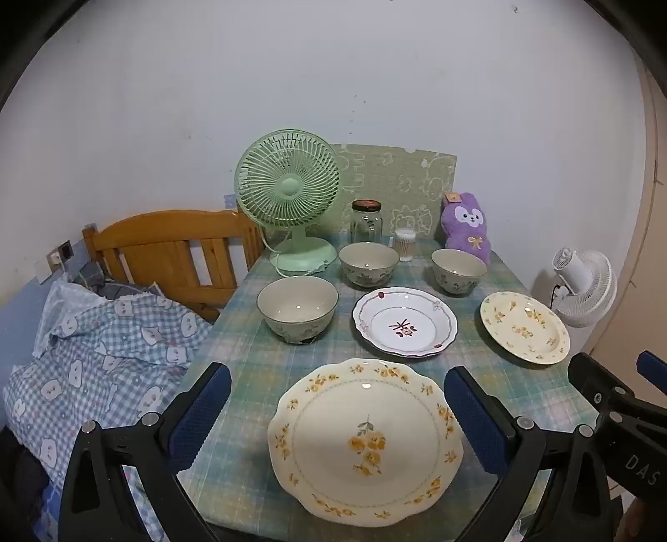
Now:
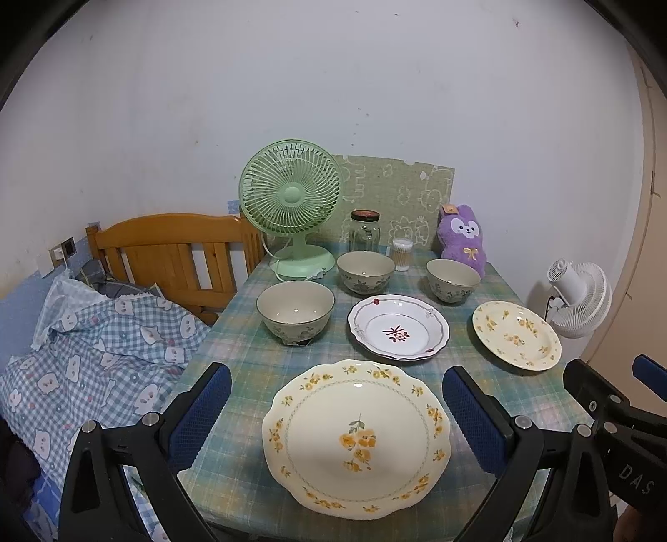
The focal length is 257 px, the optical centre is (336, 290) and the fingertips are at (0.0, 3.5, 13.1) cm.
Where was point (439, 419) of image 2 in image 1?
[450, 419]
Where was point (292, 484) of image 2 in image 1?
[301, 492]
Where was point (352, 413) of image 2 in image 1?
[360, 414]
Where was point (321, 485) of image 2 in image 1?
[330, 491]
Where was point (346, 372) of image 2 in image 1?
[353, 372]
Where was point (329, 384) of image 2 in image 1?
[335, 384]
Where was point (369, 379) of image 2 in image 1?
[376, 378]
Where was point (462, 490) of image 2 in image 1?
[473, 490]
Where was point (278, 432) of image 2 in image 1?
[284, 438]
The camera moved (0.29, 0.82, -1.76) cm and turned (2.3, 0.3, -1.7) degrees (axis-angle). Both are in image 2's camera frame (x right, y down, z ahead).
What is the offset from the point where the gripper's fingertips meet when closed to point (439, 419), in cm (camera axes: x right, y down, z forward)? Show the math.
In image 1: (450, 419)
Lens distortion: too large to triangulate
Estimated depth ≈ 26.3 cm
Right of the camera ≈ 12.3 cm
Down from the camera ≈ 15.4 cm
From the fingertips = (right, down, depth) - fingertips = (12.3, 15.4, 26.3) - (0.0, 3.5, 13.1) = (12.3, 11.9, 13.2) cm
Would closing now pinch that exact spot? no
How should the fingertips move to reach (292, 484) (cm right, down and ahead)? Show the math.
In image 1: (301, 492)
Lens distortion: too large to triangulate
Estimated depth ≈ 19.8 cm
Right of the camera ≈ -4.3 cm
Down from the camera ≈ 19.1 cm
From the fingertips = (right, down, depth) - fingertips = (-4.3, 19.1, 19.8) - (0.0, 3.5, 13.1) = (-4.3, 15.6, 6.7) cm
Would closing now pinch that exact spot? no
